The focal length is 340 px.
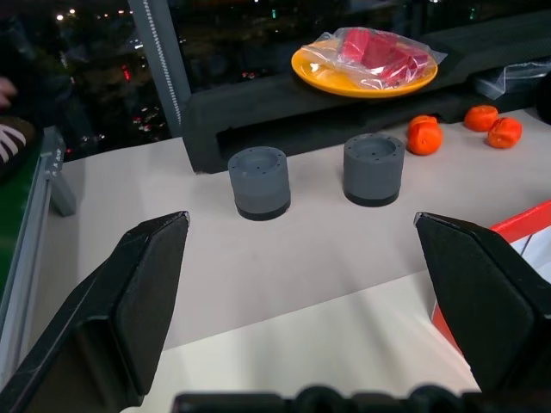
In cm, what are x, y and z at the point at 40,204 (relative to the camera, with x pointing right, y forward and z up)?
(-23.0, 32.7, 0.2)

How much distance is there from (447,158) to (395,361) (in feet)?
0.960

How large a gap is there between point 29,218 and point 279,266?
9.30 inches

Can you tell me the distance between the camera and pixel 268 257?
0.335 meters

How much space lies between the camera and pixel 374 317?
10.50 inches

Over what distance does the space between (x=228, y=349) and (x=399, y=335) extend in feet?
0.426

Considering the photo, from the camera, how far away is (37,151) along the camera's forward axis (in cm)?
41.6

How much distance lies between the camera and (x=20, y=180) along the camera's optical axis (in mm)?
372

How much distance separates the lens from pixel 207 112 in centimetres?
43.1

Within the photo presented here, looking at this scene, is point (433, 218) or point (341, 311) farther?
point (341, 311)

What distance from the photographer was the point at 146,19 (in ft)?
2.375

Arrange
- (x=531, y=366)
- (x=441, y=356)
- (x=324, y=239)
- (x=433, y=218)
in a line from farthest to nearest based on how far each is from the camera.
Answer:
(x=324, y=239) → (x=441, y=356) → (x=433, y=218) → (x=531, y=366)

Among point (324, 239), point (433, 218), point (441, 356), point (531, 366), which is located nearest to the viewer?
point (531, 366)

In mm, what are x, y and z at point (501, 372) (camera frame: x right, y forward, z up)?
(46, 68, -34)

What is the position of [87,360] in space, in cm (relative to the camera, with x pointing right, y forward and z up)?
(-3.3, 5.9, -2.7)

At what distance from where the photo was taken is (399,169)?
1.173ft

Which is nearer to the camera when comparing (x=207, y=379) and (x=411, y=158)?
(x=207, y=379)

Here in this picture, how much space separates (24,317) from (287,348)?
0.603ft

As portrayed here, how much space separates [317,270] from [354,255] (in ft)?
0.132

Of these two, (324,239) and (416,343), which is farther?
(324,239)

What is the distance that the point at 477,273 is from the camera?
0.246 feet

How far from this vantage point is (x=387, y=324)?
26.0cm

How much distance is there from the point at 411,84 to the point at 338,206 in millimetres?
179
